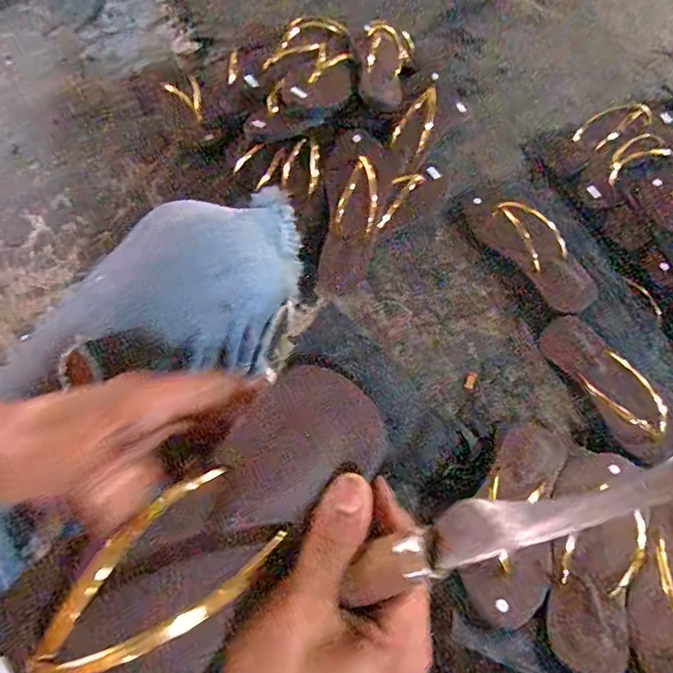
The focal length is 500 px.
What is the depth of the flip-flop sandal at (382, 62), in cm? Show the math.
Edges: (385, 23), (378, 109)
True span ≈ 14.8 cm
Span in the image = √((385 − 378)² + (109 − 23)²) = 86 px
Depth = focal length × true span / span in the image = 500 × 14.8 / 86 = 86.0 cm
